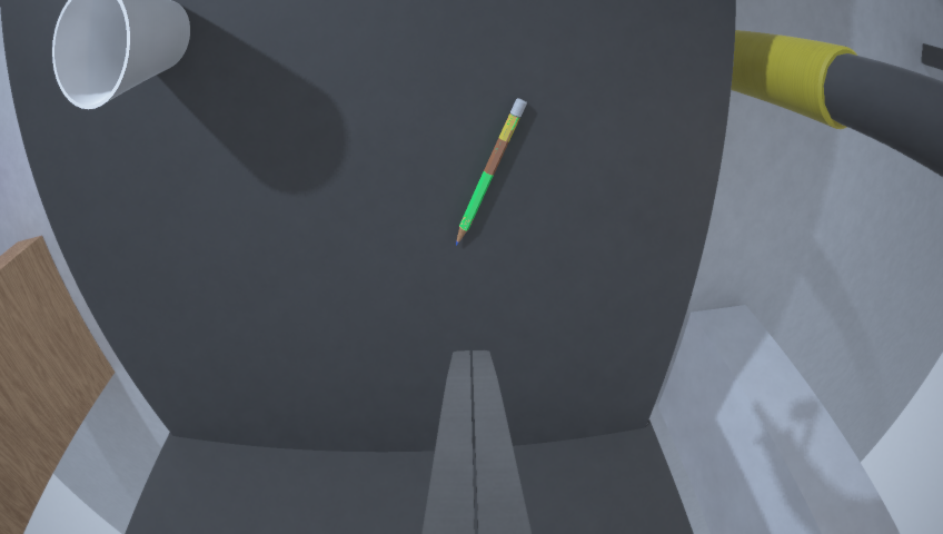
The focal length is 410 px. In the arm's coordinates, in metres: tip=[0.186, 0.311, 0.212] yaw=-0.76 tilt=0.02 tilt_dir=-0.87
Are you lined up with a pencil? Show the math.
Pencil: at (492, 167)
Going straight down, the gripper lands at: (459, 150)
Error right in the picture ≈ 0.026 m
Error up in the picture ≈ -0.013 m
Picture right, in the arm's axes = (cos(yaw), sin(yaw)) = (cos(-0.76), sin(-0.76)) = (0.725, -0.689)
Picture up, in the arm's axes = (-sin(yaw), cos(yaw)) = (0.689, 0.725)
Move = error right * picture right + error up * picture up = 0.026 * (0.725, -0.689) + (-0.013) * (0.689, 0.725) = (0.010, -0.027) m
Goal = tip + move = (0.186, 0.311) + (0.010, -0.027) = (0.196, 0.284) m
Length of the move = sqrt(0.010^2 + (-0.027)^2) = 0.029 m
Lined up (within 0.02 m)? 0.029 >= 0.02, so no
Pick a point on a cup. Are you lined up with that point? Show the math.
Cup: at (105, 46)
Going straight down, the gripper lands at: (459, 150)
Error right in the picture ≈ -0.289 m
Error up in the picture ≈ 0.142 m
Picture right, in the arm's axes = (cos(yaw), sin(yaw)) = (cos(-0.76), sin(-0.76)) = (0.725, -0.689)
Picture up, in the arm's axes = (-sin(yaw), cos(yaw)) = (0.689, 0.725)
Move = error right * picture right + error up * picture up = -0.289 * (0.725, -0.689) + 0.142 * (0.689, 0.725) = (-0.112, 0.302) m
Goal = tip + move = (0.186, 0.311) + (-0.112, 0.302) = (0.074, 0.613) m
Length of the move = sqrt((-0.112)^2 + 0.302^2) = 0.322 m
Lined up (within 0.02 m)? 0.322 >= 0.02, so no
